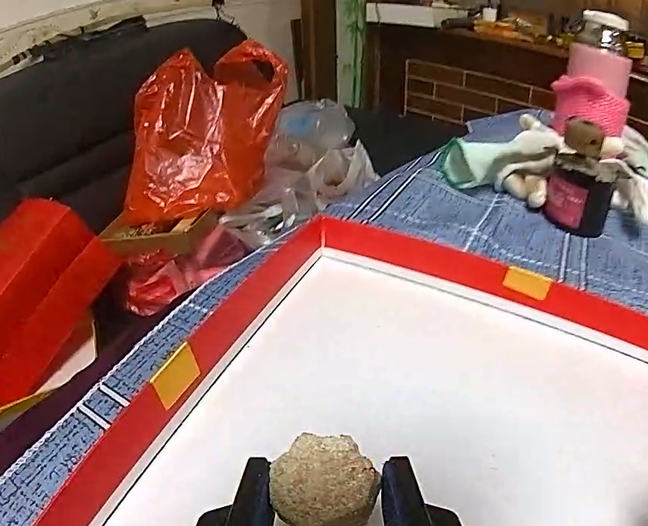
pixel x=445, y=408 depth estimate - 7.5 inches.
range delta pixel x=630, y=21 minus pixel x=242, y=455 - 31.1 inches.
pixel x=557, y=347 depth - 8.8 inches.
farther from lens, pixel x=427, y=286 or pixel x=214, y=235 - Pixel x=214, y=235.
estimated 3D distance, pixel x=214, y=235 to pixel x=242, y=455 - 24.1 inches.
